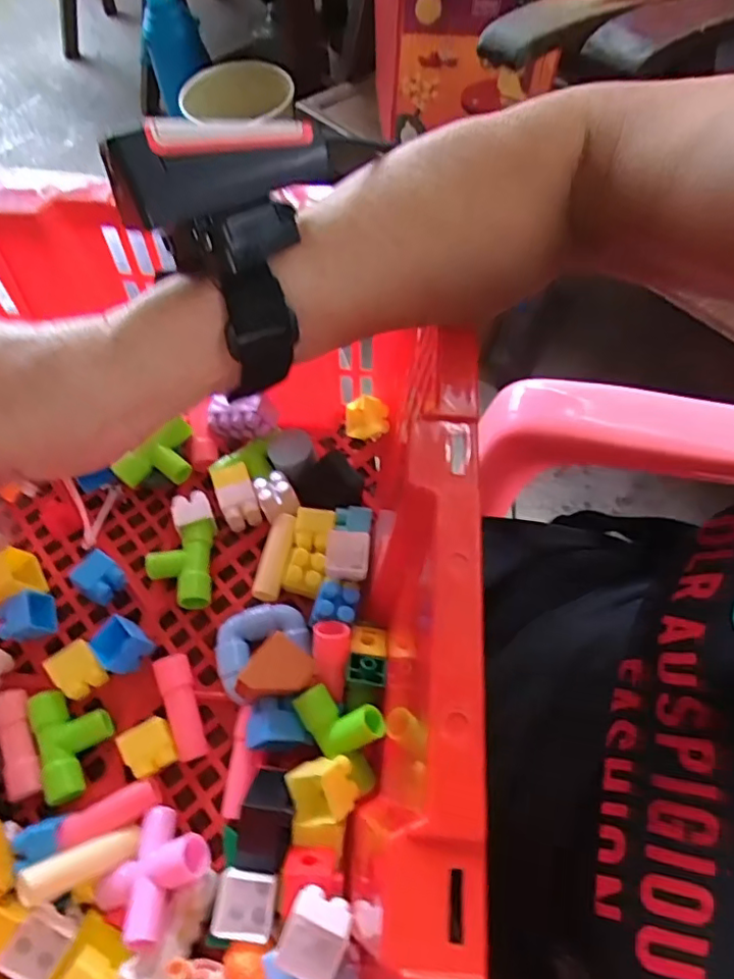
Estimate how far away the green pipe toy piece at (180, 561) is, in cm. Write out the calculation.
Endpoints: (187, 524), (187, 611)
True size: about 5.4 cm
Size in the image = 611 - 524 = 87 px
Focal length: about 610 px
Depth = focal length * true size / size in the image = 610 * 5.4 / 87 = 37.9 cm
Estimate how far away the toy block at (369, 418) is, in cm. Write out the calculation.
Endpoints: (365, 394), (365, 442)
True size: about 3.4 cm
Size in the image = 442 - 394 = 48 px
Depth = focal length * true size / size in the image = 610 * 3.4 / 48 = 43.2 cm
